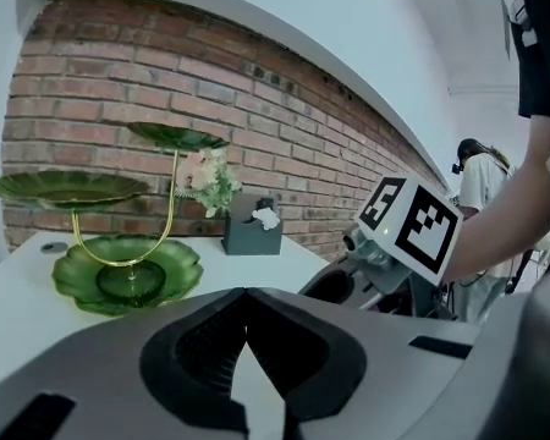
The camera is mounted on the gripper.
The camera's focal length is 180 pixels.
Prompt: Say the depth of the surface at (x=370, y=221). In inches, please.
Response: Approximately 6.5 inches.

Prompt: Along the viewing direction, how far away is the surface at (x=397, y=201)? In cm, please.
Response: Its depth is about 13.6 centimeters.

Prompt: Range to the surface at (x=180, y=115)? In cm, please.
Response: It's roughly 40.6 centimeters from the lens.

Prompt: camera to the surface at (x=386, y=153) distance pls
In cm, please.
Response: It's about 112.5 centimeters away.

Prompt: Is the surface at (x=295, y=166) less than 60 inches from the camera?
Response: yes

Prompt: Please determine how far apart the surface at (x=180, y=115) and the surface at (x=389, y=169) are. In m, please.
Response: About 1.327 meters, straight-line.

